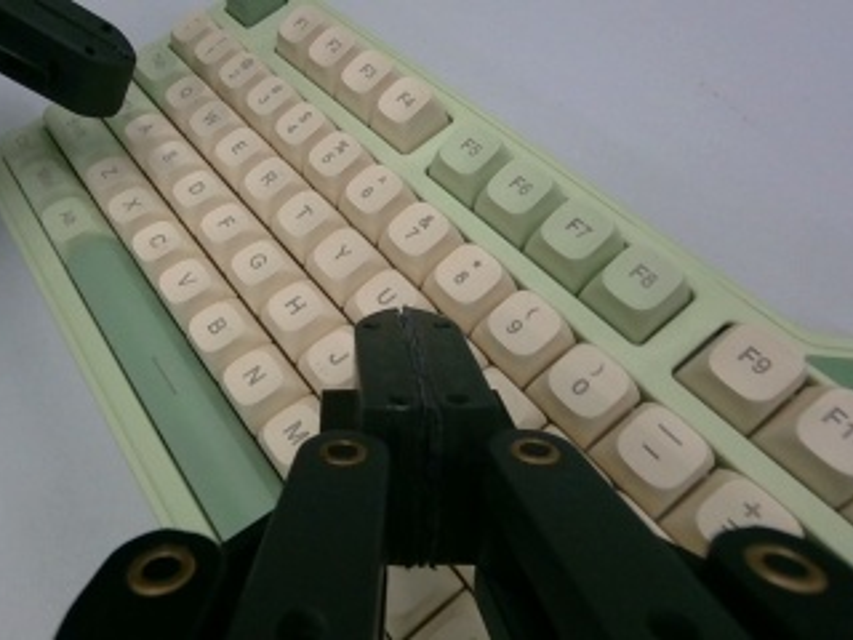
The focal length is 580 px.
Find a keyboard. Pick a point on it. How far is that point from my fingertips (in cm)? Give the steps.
Where the fingertips would meet: pixel (396, 353), depth ≈ 11.2 cm
Keyboard: pixel (299, 193), depth ≈ 17.1 cm
Forward = object depth - fingertip depth = 17.1 - 11.2 = 5.9 cm
Right of the fingertips ≈ -2.4 cm
Down from the fingertips ≈ -4.4 cm
Distance = √(forward² + right² + down²) = √(5.9² + (-2.4)² + (-4.4)²) = 7.7 cm
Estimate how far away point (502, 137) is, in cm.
16.7
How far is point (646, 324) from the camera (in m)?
0.131
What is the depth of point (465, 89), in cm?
22.7
